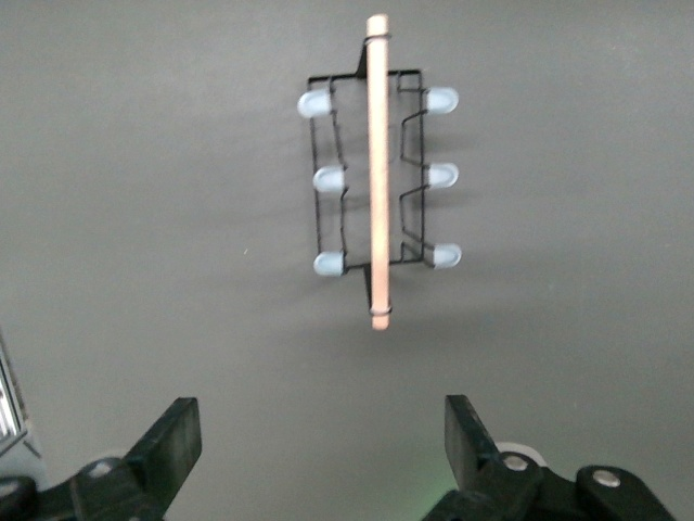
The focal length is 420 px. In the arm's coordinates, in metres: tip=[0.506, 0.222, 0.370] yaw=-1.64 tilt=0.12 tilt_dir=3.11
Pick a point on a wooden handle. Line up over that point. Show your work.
Wooden handle: pixel (376, 24)
Going straight down, the gripper lands at: (339, 267)
Error right in the image ≈ 0.035 m
Error up in the image ≈ 0.207 m
Image right, in the arm's axes = (cos(yaw), sin(yaw)) = (cos(-1.64), sin(-1.64)) = (-0.069, -0.998)
Image up, in the arm's axes = (-sin(yaw), cos(yaw)) = (0.998, -0.069)
Move = error right × image right + error up × image up = 0.035 × (-0.069, -0.998) + 0.207 × (0.998, -0.069) = (0.204, -0.049) m
New position = tip + move = (0.506, 0.222) + (0.204, -0.049) = (0.710, 0.173) m
Distance to move = √(0.204² + (-0.049)²) = 0.210 m
Lined up to begin with (within 0.02 m)? 0.210 ≥ 0.02, so no
